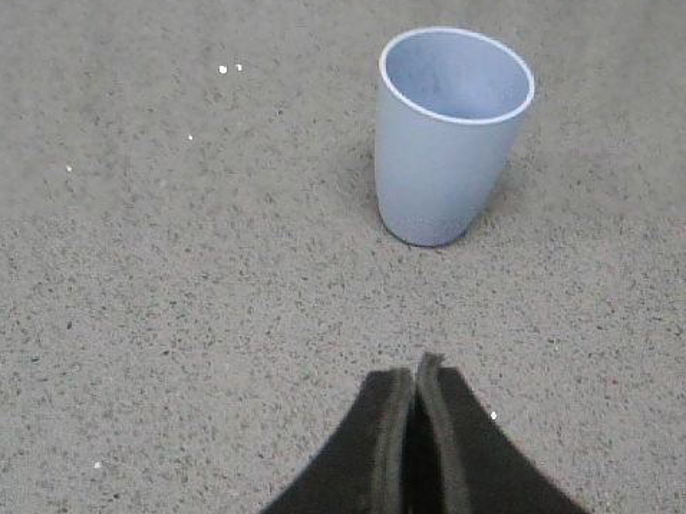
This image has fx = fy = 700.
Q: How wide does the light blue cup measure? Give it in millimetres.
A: About 68 millimeters
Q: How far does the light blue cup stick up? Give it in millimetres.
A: About 104 millimeters
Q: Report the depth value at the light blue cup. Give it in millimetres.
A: About 402 millimeters
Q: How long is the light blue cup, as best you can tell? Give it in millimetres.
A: About 116 millimeters
